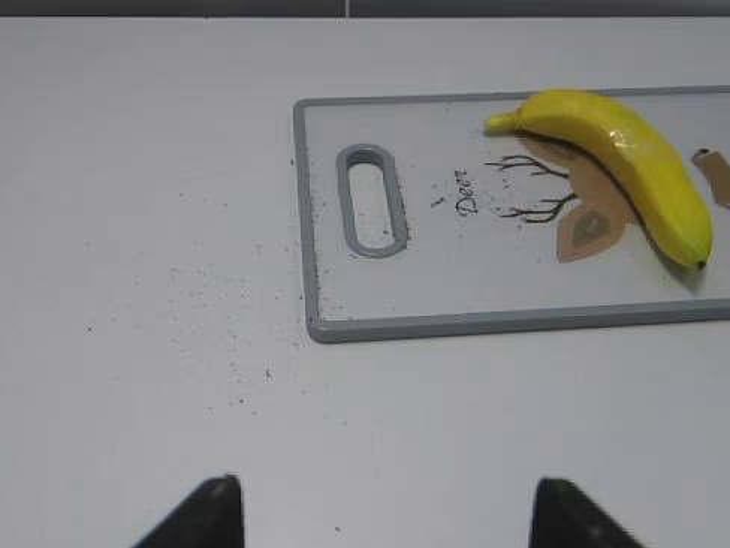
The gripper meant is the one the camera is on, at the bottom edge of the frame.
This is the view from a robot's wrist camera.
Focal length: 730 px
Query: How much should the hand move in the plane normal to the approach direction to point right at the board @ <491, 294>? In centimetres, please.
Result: 6.5 centimetres to the right, 5.6 centimetres down.
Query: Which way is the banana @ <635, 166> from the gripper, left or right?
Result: Right.
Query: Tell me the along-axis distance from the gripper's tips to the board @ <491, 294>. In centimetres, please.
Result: Roughly 31.8 centimetres.
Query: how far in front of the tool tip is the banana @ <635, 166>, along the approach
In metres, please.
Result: Roughly 0.373 metres.
